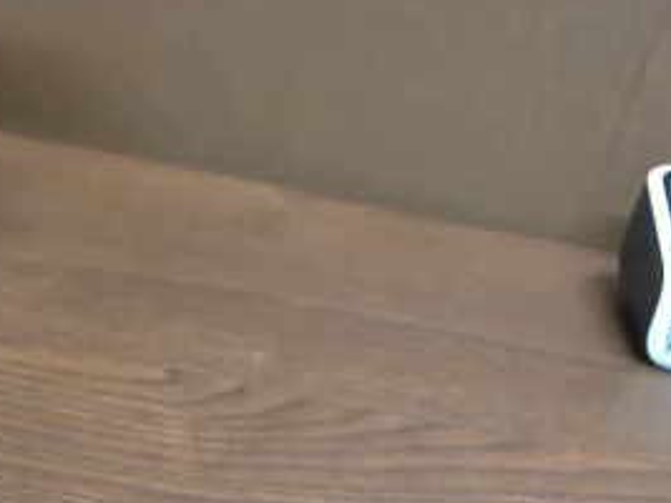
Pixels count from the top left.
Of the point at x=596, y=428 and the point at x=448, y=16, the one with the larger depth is the point at x=448, y=16.
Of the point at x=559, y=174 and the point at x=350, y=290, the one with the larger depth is the point at x=559, y=174.
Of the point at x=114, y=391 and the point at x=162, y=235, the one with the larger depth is the point at x=162, y=235.
